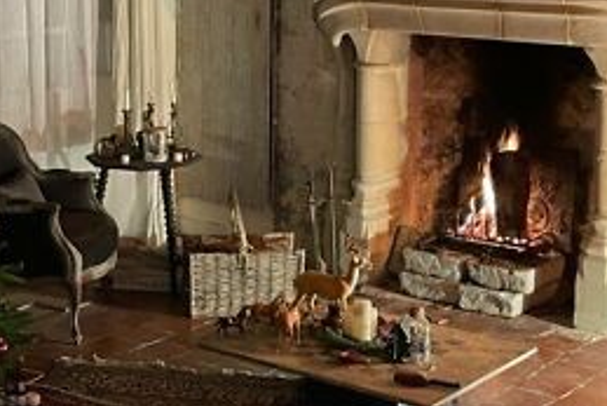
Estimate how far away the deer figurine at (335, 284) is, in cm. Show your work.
Edge pixels: (294, 296), (368, 261)
Real size ≈ 29.2 cm
Size in the image = √((368 - 294)² + (296 - 261)²) = 82 px
Focal length ≈ 1420 px
Depth = focal length · real size / size in the image = 1420 · 29.2 / 82 = 505.7 cm
